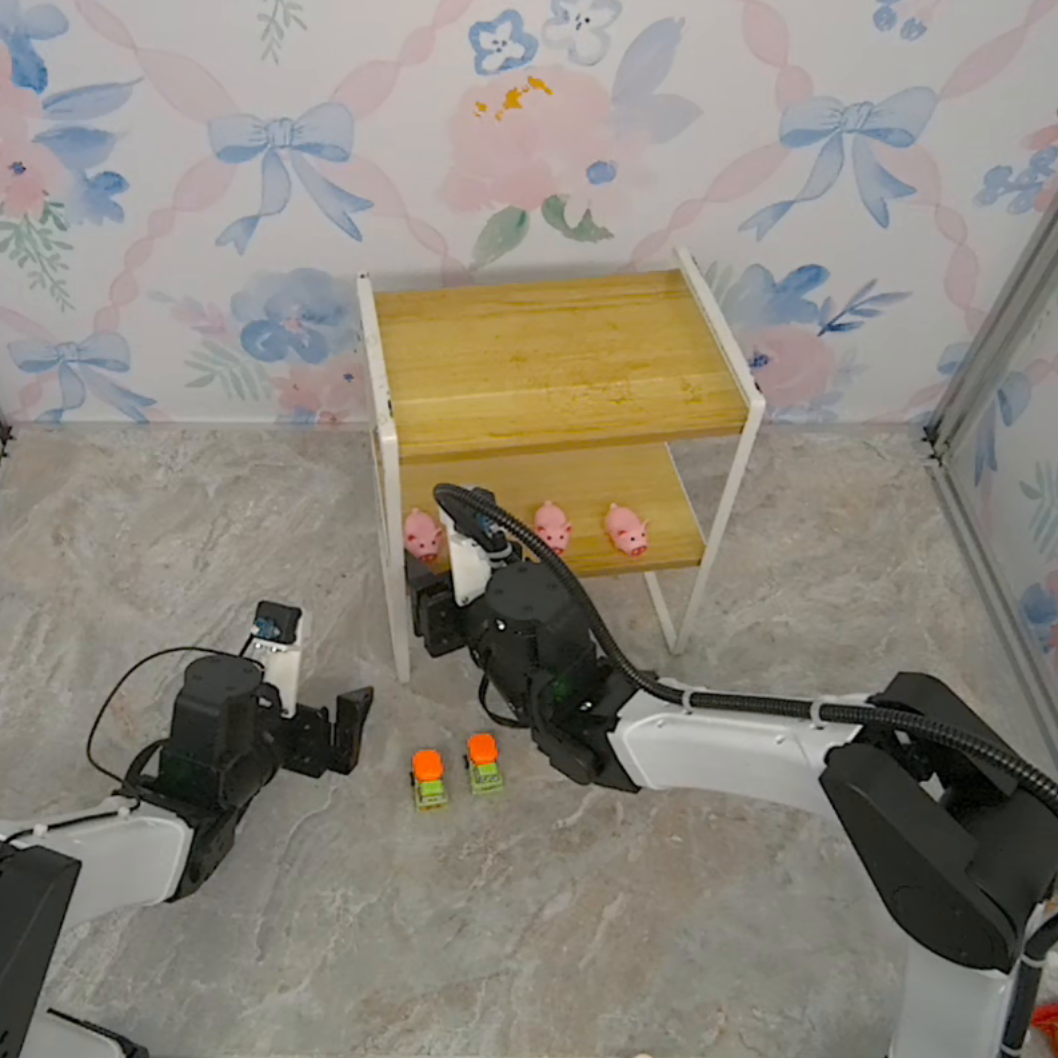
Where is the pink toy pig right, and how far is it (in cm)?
(626, 530), 89.4 cm
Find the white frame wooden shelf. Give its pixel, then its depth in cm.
(622, 408), 78.2 cm
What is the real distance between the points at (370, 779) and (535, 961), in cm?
21.8
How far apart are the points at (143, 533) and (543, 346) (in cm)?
53.5
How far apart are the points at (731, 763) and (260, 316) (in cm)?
75.6
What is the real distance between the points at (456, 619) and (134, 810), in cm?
29.5
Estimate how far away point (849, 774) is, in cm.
50.2
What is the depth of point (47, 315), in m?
1.13
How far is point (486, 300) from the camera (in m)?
0.86
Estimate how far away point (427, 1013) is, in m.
0.81
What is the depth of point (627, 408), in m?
0.78
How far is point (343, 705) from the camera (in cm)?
83.6
